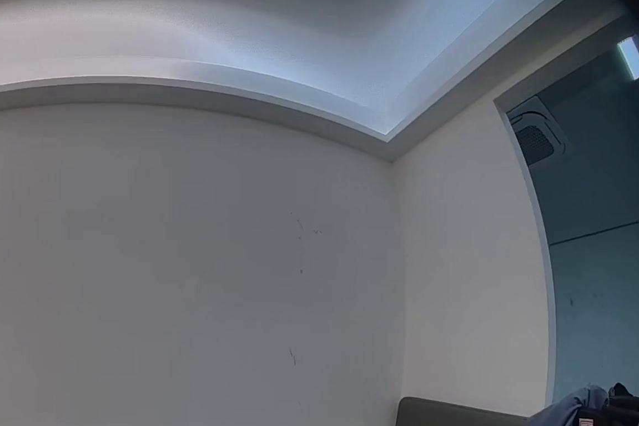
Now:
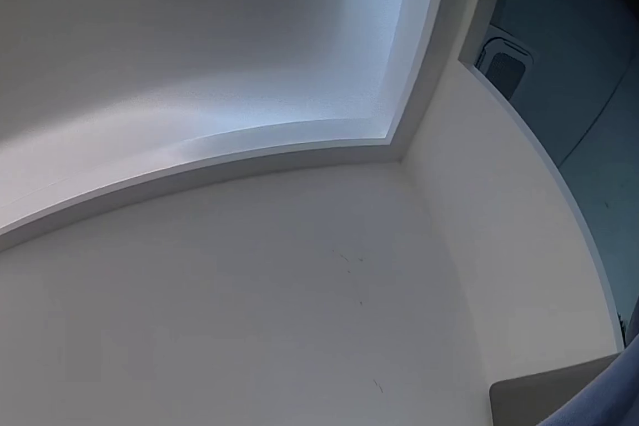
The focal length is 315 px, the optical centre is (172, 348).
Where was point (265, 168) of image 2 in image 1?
[254, 113]
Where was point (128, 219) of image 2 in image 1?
[95, 115]
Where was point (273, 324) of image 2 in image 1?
[206, 262]
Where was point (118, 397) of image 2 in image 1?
[26, 293]
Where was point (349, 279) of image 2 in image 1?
[298, 245]
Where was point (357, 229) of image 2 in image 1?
[323, 203]
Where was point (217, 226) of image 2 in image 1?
[183, 150]
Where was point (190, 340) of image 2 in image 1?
[116, 253]
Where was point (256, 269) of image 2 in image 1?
[207, 203]
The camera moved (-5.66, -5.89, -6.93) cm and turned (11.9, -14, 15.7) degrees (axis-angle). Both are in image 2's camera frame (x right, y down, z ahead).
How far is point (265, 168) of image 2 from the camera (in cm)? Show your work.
In image 1: (254, 113)
Lens distortion: too large to triangulate
Depth ~ 147.4 cm
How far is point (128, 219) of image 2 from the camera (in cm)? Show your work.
In image 1: (95, 115)
Lens distortion: too large to triangulate
Depth ~ 162.7 cm
